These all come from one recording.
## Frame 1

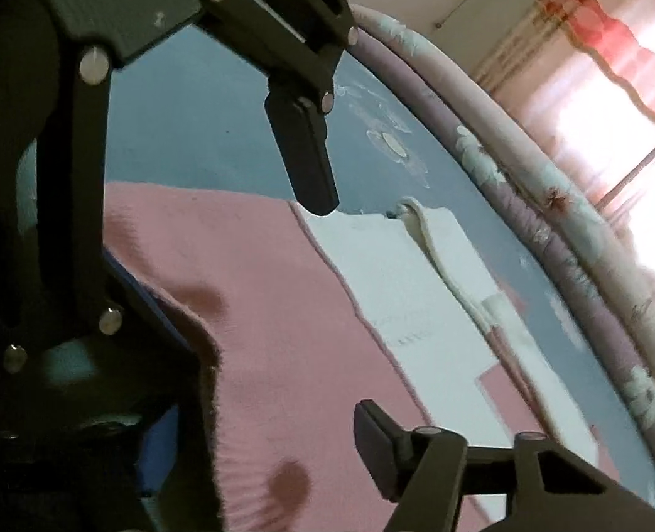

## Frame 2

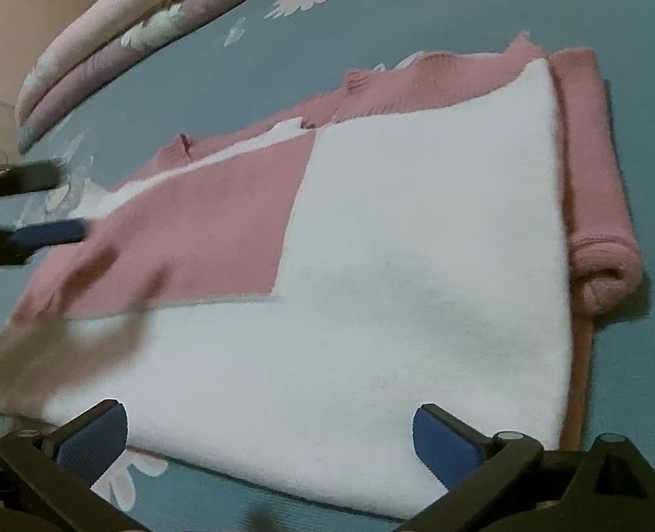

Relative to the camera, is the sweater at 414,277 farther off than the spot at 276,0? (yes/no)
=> No
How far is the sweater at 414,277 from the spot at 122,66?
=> About 104.4 cm
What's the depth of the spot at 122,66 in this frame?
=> About 95.6 cm
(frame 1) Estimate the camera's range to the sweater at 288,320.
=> About 22.1 cm
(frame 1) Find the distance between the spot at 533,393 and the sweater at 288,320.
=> About 28.0 cm
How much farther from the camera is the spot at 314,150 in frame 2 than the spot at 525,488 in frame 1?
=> 20.7 cm
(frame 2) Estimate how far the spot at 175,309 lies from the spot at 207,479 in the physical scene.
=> About 10.4 cm
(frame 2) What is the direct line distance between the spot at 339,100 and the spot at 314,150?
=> About 7.6 cm
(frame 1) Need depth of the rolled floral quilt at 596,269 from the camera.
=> About 95.5 cm
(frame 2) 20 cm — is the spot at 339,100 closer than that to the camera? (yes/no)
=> No
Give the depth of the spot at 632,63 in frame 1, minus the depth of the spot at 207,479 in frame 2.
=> 180.7 cm
